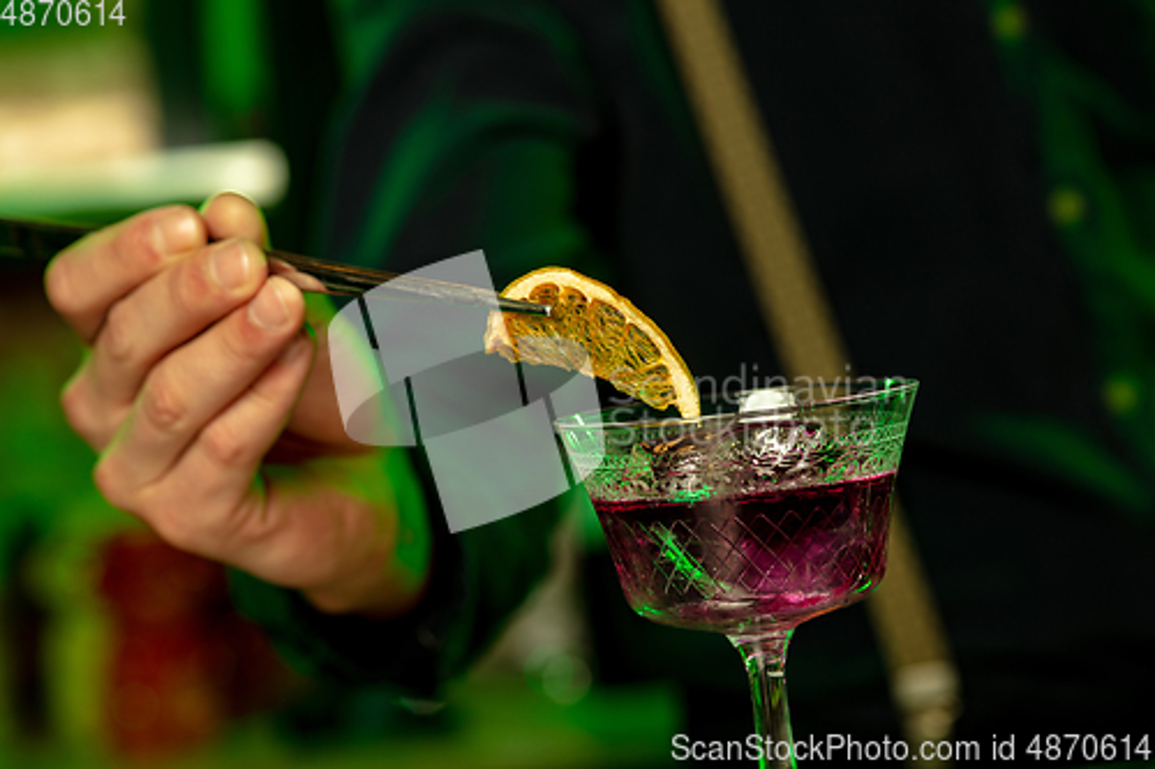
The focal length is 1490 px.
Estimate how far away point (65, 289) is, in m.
0.39
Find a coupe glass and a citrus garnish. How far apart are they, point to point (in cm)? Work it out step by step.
Coupe glass: at (747, 513), depth ≈ 37.2 cm
Citrus garnish: at (594, 338), depth ≈ 38.7 cm
Offset in the image plane ≈ 5.8 cm
Depth offset = 38.7 - 37.2 = 1.5 cm
Straight-line distance = sqrt(offset in the image plane^2 + depth offset^2) = sqrt(5.8^2 + 1.5^2) = 6.0 cm
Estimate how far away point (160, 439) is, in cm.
39.7
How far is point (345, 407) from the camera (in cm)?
44.9
